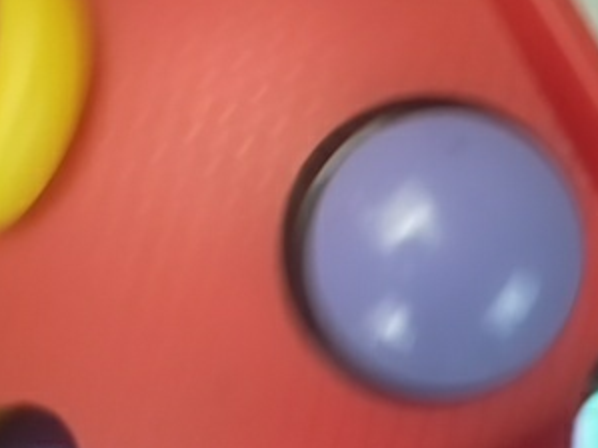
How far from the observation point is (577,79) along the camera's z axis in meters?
0.178

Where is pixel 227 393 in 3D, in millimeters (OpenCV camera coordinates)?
(-21, 50, 196)

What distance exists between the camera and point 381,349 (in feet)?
0.532

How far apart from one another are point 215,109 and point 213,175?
0.77 inches

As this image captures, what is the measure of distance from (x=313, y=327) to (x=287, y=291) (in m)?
0.024

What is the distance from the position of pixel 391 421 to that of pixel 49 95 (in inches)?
5.30

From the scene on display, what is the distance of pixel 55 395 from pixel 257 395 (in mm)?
59

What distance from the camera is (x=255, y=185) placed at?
19.5 centimetres

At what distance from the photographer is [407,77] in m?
0.194

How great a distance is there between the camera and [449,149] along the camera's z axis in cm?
16.1

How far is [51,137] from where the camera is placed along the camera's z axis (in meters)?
0.186

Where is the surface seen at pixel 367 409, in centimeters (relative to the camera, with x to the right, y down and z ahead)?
(2.0, 5.5, 19.5)

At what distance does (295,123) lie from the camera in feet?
0.639

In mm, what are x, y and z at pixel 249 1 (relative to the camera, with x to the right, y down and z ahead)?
(-15, -66, 195)

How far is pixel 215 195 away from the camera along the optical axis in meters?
0.196

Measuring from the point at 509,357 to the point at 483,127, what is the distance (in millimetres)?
58

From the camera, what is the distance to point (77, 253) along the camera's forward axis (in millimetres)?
197

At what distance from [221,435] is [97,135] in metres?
0.096
